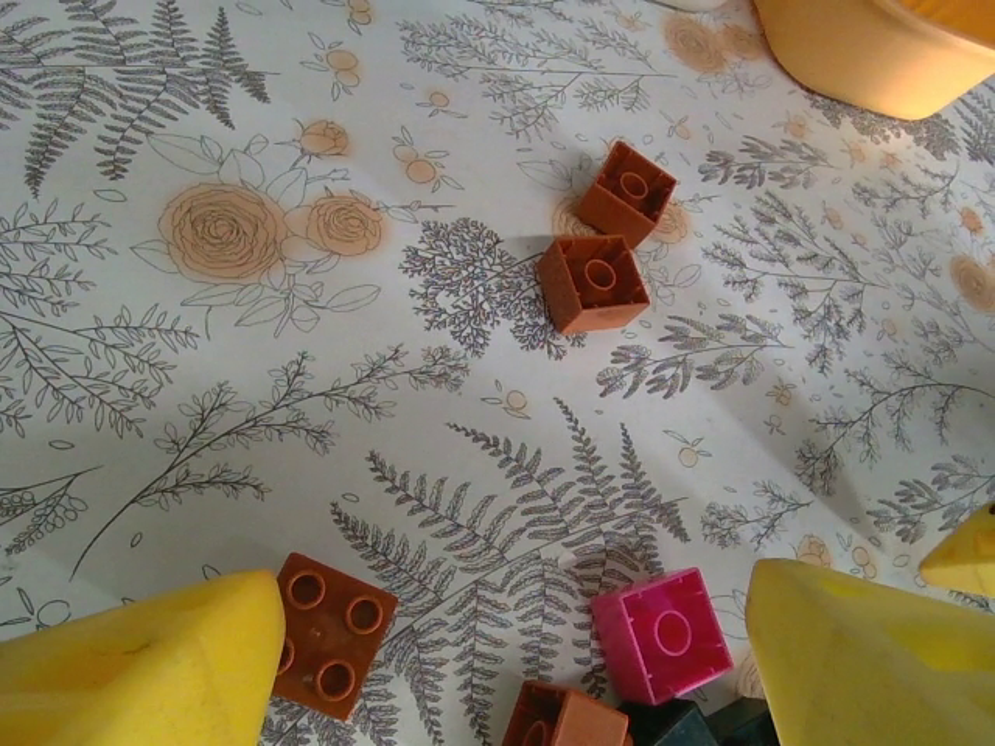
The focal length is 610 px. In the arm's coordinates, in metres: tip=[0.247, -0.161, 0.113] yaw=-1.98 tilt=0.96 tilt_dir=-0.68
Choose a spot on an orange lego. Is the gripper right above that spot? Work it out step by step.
Orange lego: at (339, 614)
Where the gripper would land: (393, 632)
Offset right in the image ≈ -0.018 m
Offset up in the image ≈ 0.003 m
Image right, in the arm's axes = (cos(yaw), sin(yaw)) = (cos(-1.98), sin(-1.98)) = (-0.398, -0.917)
Image up, in the arm's axes = (-sin(yaw), cos(yaw)) = (0.917, -0.398)
Move = offset right × image right + offset up × image up = -0.018 × (-0.398, -0.917) + 0.003 × (0.917, -0.398) = (0.010, 0.015) m
New position = tip + move = (0.247, -0.161) + (0.010, 0.015) = (0.257, -0.146) m
Length of the move = √(0.010² + 0.015²) = 0.018 m
Lined up (within 0.02 m)? 0.018 < 0.02, so yes
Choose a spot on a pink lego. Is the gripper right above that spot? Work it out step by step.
Pink lego: at (658, 625)
Where the gripper would land: (393, 632)
Offset right in the image ≈ 0.078 m
Offset up in the image ≈ 0.002 m
Image right, in the arm's axes = (cos(yaw), sin(yaw)) = (cos(-1.98), sin(-1.98)) = (-0.398, -0.917)
Image up, in the arm's axes = (-sin(yaw), cos(yaw)) = (0.917, -0.398)
Move = offset right × image right + offset up × image up = 0.078 × (-0.398, -0.917) + 0.002 × (0.917, -0.398) = (-0.029, -0.072) m
New position = tip + move = (0.247, -0.161) + (-0.029, -0.072) = (0.218, -0.233) m
Length of the move = √((-0.029)² + (-0.072)²) = 0.078 m
Lined up (within 0.02 m)? 0.078 ≥ 0.02, so no
